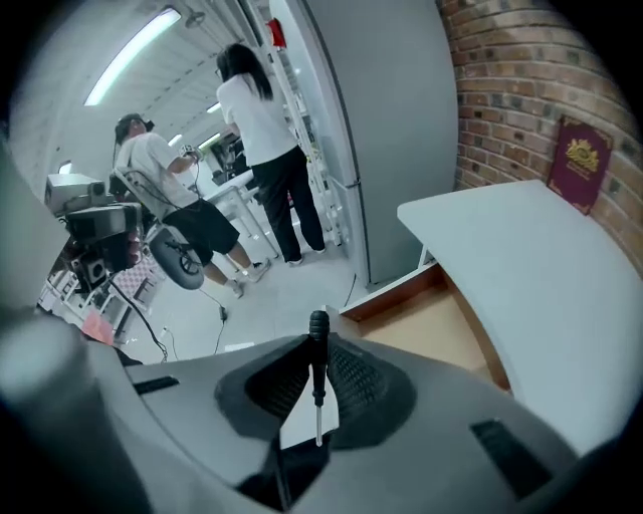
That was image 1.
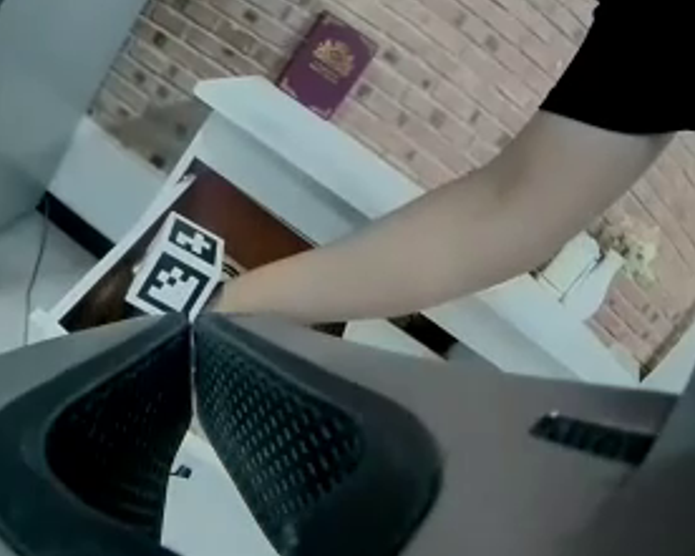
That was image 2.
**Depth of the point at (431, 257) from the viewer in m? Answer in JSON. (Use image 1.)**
{"estimate_m": 0.281}

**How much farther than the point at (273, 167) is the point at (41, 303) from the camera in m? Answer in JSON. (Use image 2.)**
{"estimate_m": 0.364}

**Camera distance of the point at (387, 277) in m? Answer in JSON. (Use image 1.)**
{"estimate_m": 0.922}

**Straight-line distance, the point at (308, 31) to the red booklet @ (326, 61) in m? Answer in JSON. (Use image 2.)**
{"estimate_m": 0.097}

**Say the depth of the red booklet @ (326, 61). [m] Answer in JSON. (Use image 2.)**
{"estimate_m": 0.807}

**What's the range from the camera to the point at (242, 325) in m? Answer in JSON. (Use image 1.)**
{"estimate_m": 1.041}

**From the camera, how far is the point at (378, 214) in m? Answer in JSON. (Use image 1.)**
{"estimate_m": 0.606}

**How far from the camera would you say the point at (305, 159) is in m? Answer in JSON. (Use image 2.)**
{"estimate_m": 0.407}

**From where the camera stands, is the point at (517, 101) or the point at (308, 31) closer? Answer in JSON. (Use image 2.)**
{"estimate": "point at (308, 31)"}

